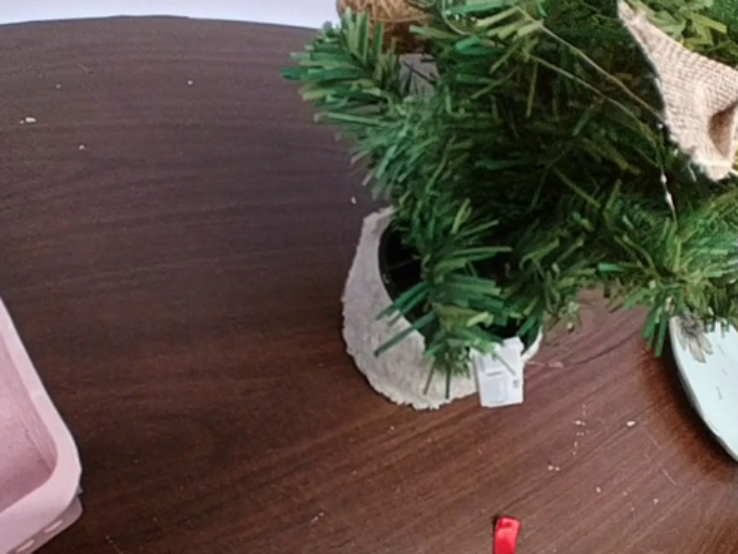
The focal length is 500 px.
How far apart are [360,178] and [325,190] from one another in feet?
0.117

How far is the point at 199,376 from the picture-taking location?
23.8cm

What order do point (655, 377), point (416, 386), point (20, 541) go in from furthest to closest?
point (655, 377), point (416, 386), point (20, 541)

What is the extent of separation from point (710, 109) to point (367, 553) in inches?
8.83

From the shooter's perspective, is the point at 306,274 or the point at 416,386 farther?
the point at 306,274

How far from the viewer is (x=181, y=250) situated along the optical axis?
0.281 metres

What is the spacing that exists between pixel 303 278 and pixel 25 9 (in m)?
0.418

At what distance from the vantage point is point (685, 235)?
0.112 m

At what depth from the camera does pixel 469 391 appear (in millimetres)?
257

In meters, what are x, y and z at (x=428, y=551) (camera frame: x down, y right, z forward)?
(0.138, 0.031, 0.225)

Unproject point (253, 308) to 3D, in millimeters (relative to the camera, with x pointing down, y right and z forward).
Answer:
(17, -65, 276)

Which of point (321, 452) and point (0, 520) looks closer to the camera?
point (0, 520)

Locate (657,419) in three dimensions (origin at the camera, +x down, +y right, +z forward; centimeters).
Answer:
(11.4, 24.1, 35.7)

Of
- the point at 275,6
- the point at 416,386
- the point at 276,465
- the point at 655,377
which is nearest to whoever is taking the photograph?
the point at 276,465

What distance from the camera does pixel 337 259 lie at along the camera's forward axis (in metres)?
0.324

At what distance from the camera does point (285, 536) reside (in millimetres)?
205

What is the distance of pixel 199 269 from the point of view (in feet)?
0.912

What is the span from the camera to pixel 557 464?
29.0 centimetres

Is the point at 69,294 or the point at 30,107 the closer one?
the point at 69,294

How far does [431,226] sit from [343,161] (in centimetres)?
25.0

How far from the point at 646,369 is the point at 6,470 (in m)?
0.464

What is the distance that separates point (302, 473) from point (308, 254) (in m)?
0.141

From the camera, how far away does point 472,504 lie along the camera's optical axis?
0.251m
